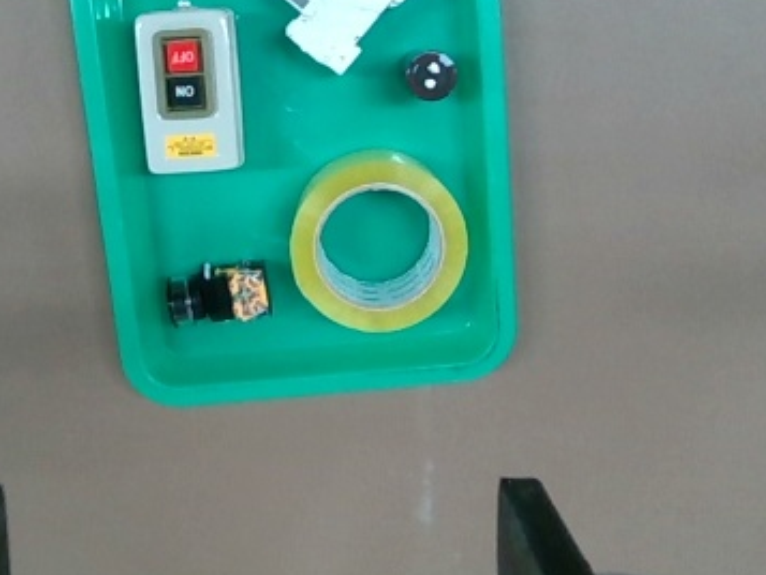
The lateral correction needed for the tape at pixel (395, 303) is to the right.
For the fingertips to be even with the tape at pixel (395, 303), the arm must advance 0.368 meters.
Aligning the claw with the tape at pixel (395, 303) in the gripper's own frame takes 0.065 meters right and 0.048 meters down.
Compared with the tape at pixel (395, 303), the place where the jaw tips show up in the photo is lower.
